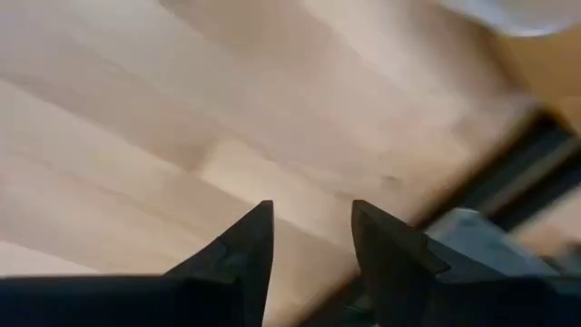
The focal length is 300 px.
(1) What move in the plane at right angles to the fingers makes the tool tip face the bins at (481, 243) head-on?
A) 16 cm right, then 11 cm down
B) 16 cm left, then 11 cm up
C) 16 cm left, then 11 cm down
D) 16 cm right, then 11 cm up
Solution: A) 16 cm right, then 11 cm down
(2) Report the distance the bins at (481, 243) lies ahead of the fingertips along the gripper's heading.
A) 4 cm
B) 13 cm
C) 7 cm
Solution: B) 13 cm
